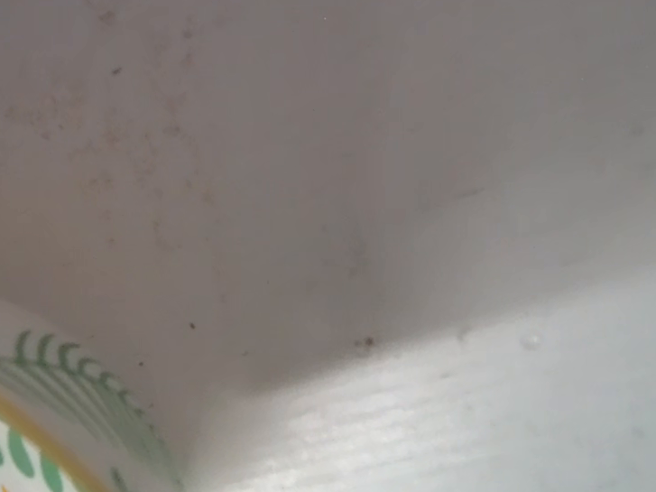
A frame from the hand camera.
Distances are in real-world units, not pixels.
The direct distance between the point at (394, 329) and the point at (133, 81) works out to 0.060 meters.
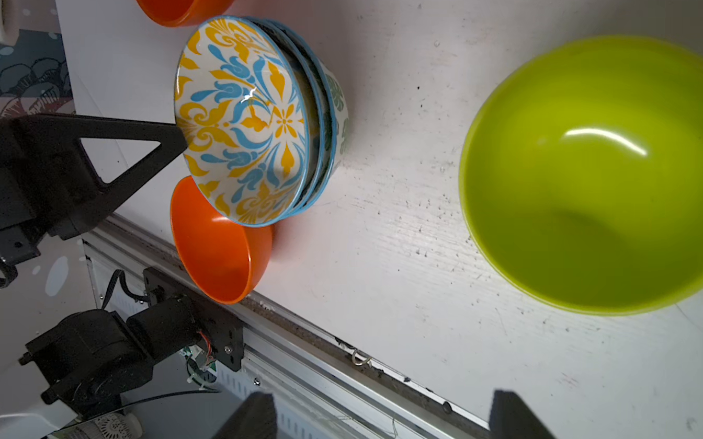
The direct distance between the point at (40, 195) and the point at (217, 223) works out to 0.159 meters.
